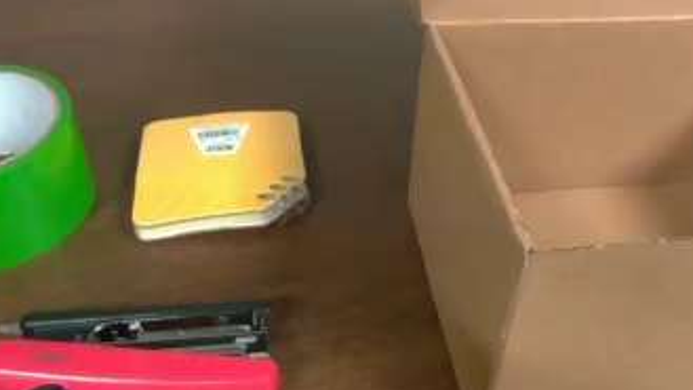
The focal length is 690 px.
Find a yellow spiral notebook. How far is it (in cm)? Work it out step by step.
Position in the image: (222, 161)
Edges: (137, 182), (302, 162)
Apparent span = sqrt((302 - 137)^2 + (182 - 162)^2) = 166 px
Actual span: about 7.7 cm
Distance from the camera = focal length * actual span / apparent span = 690 * 7.7 / 166 = 32.0 cm
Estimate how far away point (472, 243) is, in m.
0.232
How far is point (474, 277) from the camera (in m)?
0.232
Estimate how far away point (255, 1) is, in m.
0.491
